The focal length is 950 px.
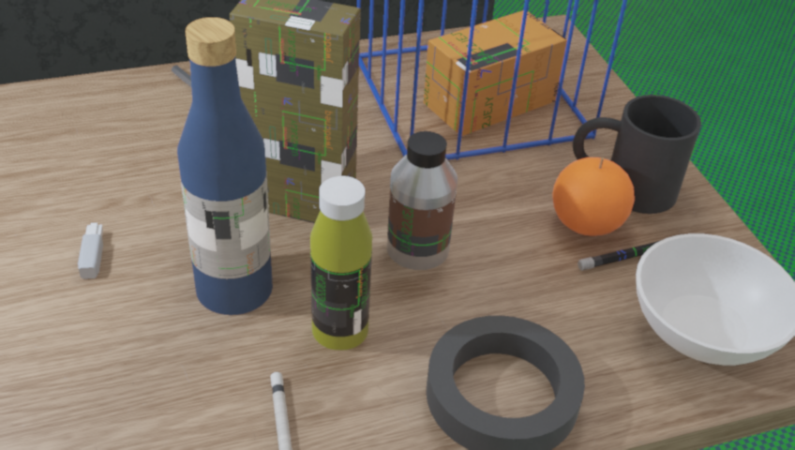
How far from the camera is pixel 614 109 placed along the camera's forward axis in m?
0.96

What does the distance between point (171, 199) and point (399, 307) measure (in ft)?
0.76

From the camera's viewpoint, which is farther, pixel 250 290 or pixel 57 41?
pixel 57 41

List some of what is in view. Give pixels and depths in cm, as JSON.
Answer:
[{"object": "bottle", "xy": [340, 265], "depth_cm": 64.9}]

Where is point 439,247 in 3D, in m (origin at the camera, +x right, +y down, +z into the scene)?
(0.033, 0.018, 0.764)

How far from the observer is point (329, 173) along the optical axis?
769 mm

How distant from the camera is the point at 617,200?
776 mm

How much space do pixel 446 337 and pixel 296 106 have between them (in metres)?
0.21

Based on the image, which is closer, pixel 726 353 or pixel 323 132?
pixel 726 353

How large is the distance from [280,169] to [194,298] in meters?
0.13

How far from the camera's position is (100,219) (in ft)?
2.63

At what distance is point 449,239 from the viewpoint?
0.77 meters

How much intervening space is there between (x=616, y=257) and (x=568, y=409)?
18.2 centimetres

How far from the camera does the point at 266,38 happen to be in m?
0.70

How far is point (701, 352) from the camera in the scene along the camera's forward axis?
2.218ft

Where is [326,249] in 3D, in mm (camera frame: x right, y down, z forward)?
(-48, 17, 644)

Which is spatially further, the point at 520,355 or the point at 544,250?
the point at 544,250

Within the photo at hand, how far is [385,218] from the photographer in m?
0.82
